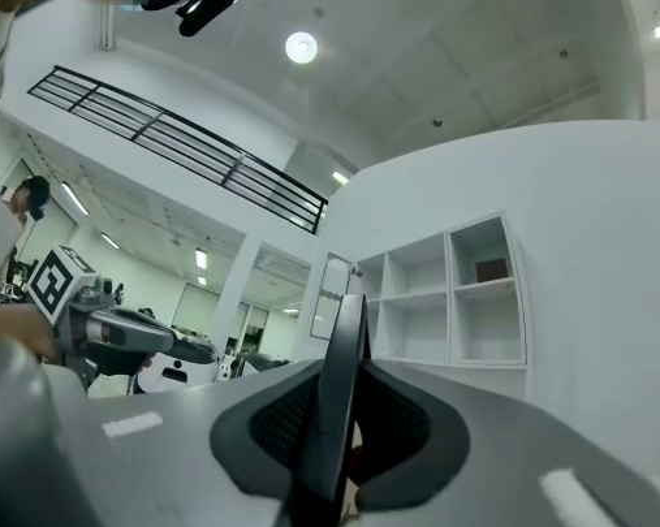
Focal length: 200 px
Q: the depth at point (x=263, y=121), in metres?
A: ~3.517 metres
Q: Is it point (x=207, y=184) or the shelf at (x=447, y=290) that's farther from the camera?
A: point (x=207, y=184)
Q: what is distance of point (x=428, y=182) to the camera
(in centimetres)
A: ~152.8 centimetres
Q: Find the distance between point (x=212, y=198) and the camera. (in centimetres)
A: ~236.0 centimetres
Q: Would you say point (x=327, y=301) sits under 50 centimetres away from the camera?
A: no
